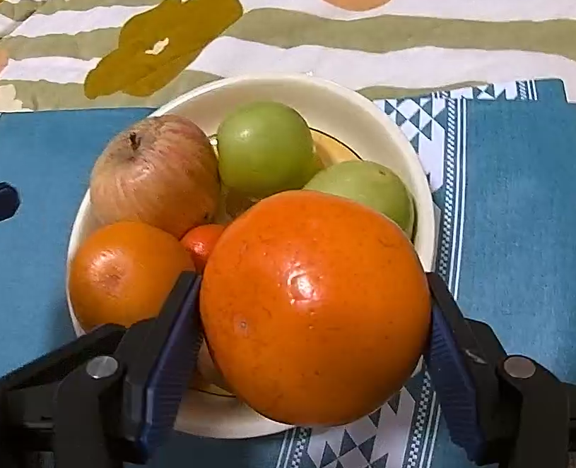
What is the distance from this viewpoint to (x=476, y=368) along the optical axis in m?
0.076

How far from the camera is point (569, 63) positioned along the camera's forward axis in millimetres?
413

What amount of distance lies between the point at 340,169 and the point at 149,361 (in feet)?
0.425

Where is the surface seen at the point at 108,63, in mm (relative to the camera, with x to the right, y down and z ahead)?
(-324, -292, 679)

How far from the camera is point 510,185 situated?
0.676 feet

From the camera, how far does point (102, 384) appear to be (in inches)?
2.83

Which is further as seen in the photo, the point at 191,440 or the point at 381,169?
the point at 191,440

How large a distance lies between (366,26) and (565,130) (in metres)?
0.416

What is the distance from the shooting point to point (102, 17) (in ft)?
2.482

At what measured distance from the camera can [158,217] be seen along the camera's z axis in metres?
0.202

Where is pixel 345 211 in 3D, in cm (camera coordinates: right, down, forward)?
(1.4, -0.5, 10.1)

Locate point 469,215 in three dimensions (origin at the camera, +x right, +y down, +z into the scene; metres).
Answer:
(0.093, -0.008, 0.209)

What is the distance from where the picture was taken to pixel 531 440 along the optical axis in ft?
0.184

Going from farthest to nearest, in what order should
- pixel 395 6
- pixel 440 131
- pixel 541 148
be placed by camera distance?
1. pixel 395 6
2. pixel 440 131
3. pixel 541 148

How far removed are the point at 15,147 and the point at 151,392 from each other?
1.268ft

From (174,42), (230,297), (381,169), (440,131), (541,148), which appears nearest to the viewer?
(230,297)

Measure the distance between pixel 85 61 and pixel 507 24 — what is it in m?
0.732

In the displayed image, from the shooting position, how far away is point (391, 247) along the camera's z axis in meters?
0.097

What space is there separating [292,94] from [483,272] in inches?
5.73

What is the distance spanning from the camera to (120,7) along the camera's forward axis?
0.749 m

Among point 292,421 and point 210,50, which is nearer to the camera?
point 292,421

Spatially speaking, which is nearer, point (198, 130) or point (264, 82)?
point (198, 130)
